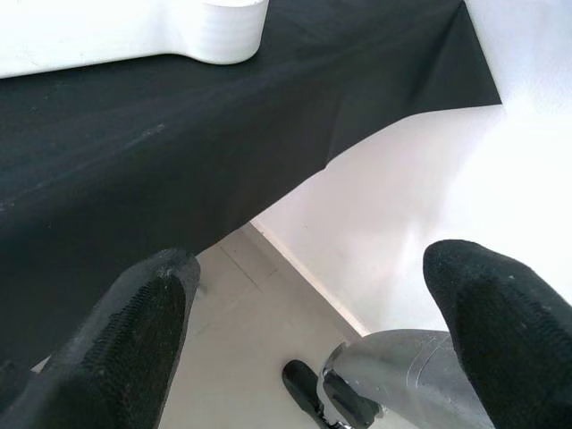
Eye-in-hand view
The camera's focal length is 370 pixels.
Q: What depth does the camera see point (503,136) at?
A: About 405 mm.
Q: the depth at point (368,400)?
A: About 497 mm.
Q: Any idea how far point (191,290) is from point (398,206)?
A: About 507 mm.
